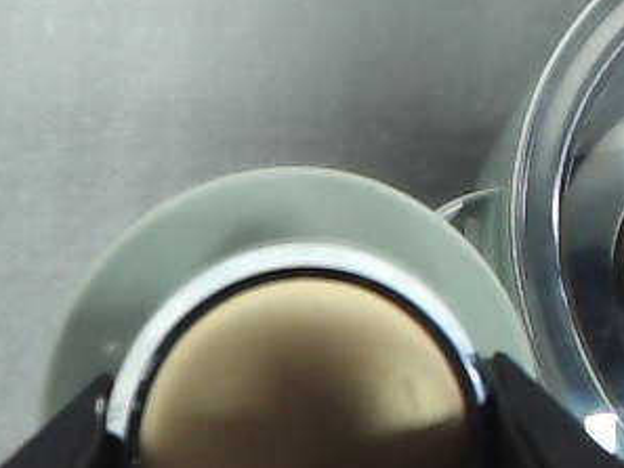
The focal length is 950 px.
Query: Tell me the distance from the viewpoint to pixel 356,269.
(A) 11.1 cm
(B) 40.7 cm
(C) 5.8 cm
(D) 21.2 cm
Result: A
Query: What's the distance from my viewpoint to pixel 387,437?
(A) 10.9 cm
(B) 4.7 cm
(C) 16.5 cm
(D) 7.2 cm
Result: A
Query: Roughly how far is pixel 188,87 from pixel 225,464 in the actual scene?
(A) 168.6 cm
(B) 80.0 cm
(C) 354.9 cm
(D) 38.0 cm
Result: D
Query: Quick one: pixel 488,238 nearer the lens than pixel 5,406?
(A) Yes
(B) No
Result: A
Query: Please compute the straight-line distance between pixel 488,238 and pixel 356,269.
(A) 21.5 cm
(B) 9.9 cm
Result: A
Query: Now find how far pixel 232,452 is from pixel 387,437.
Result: 1.7 cm
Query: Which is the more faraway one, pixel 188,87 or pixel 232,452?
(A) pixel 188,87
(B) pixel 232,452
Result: A
